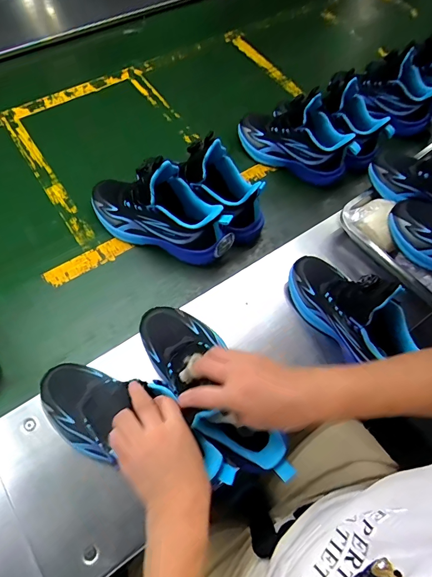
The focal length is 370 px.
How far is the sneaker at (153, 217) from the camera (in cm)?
59.5
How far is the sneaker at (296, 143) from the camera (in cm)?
68.6
